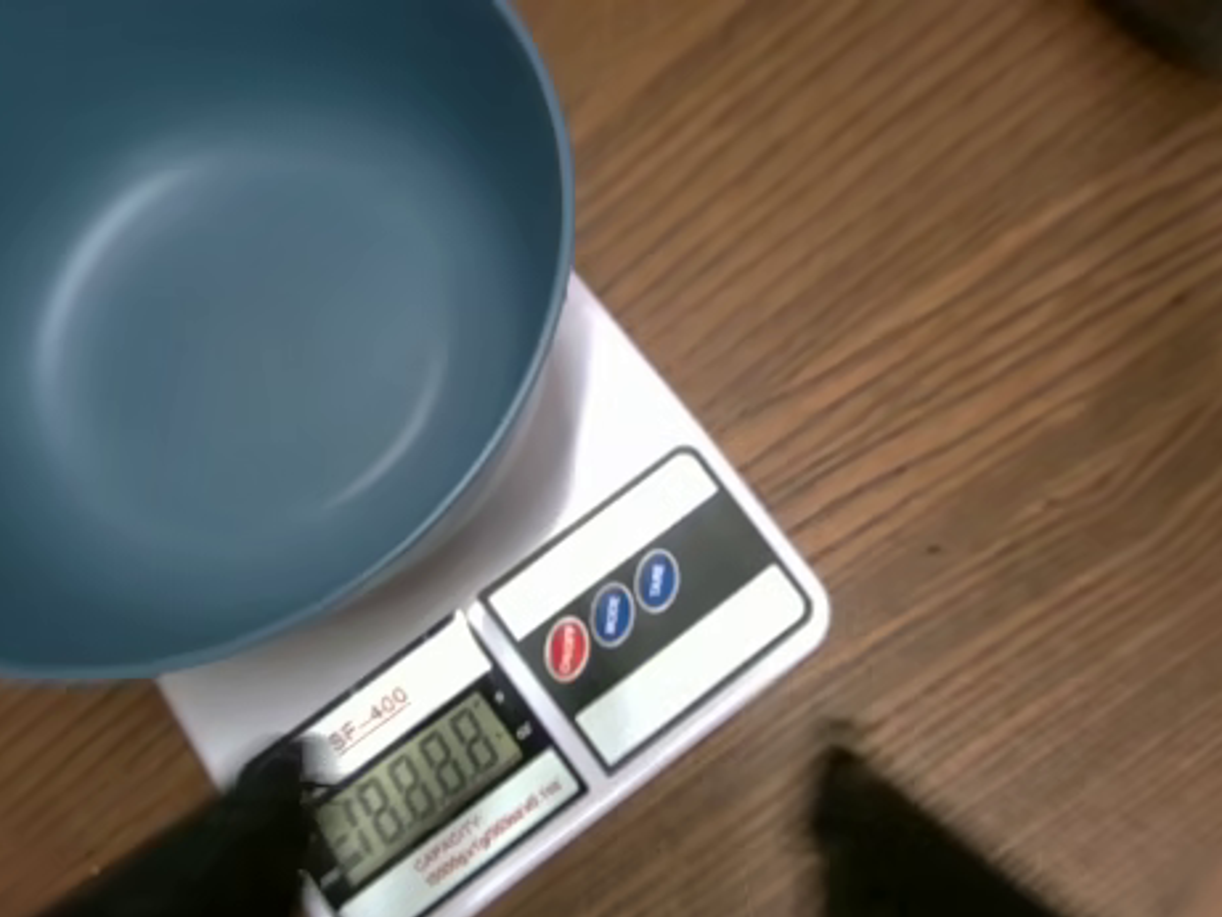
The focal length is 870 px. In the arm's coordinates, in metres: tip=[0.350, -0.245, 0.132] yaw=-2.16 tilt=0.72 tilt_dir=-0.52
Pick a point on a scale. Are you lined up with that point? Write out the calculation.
Scale: pixel (656, 597)
Spot straight below the gripper: (601, 745)
Offset right in the picture: about 0.013 m
Offset up in the picture: about 0.036 m
Picture right, in the arm's axes = (cos(yaw), sin(yaw)) = (cos(-2.16), sin(-2.16)) = (-0.556, -0.831)
Picture up, in the arm's axes = (-sin(yaw), cos(yaw)) = (0.831, -0.556)
Move = offset right * picture right + offset up * picture up = 0.013 * (-0.556, -0.831) + 0.036 * (0.831, -0.556) = (0.023, -0.031) m
Goal = tip + move = (0.350, -0.245) + (0.023, -0.031) = (0.373, -0.276) m
Length of the move = sqrt(0.023^2 + (-0.031)^2) = 0.039 m
Lined up (within 0.02 m)? 0.039 >= 0.02, so no
